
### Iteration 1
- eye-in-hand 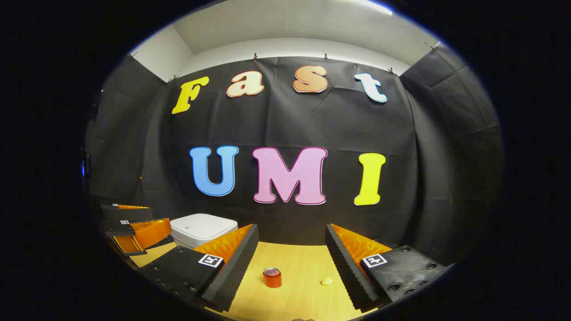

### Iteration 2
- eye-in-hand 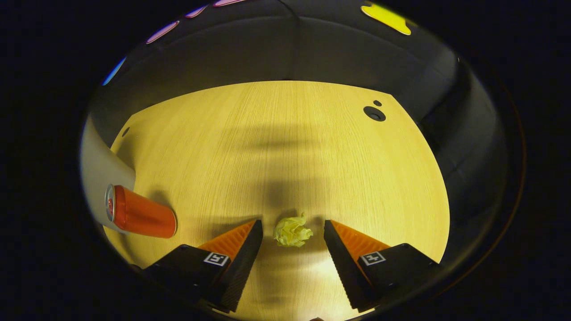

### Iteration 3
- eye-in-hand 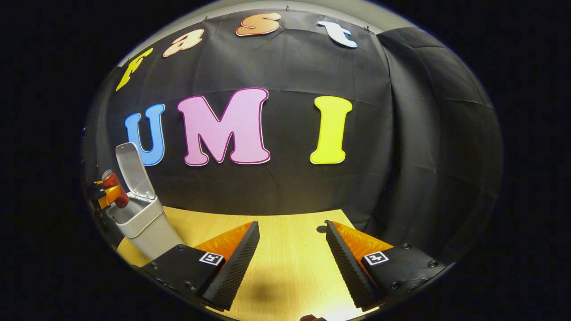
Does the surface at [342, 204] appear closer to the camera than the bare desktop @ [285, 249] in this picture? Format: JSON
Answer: {"value": false}
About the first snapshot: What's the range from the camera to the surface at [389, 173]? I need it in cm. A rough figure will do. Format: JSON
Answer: {"value_cm": 63}
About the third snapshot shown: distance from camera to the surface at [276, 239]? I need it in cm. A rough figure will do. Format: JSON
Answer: {"value_cm": 49}
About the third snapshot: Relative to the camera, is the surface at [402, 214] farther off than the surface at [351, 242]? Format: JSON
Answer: {"value": true}
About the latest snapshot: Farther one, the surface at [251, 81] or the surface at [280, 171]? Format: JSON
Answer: {"value": "surface at [280, 171]"}
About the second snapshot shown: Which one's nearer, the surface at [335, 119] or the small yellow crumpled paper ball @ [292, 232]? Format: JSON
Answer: {"value": "small yellow crumpled paper ball @ [292, 232]"}
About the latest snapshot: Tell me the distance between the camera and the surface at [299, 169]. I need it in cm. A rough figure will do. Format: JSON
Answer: {"value_cm": 57}
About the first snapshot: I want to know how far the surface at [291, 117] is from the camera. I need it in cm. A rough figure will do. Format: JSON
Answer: {"value_cm": 68}
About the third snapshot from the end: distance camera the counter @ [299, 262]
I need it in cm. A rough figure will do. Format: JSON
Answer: {"value_cm": 52}
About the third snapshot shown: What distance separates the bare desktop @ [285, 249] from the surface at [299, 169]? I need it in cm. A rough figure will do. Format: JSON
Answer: {"value_cm": 36}
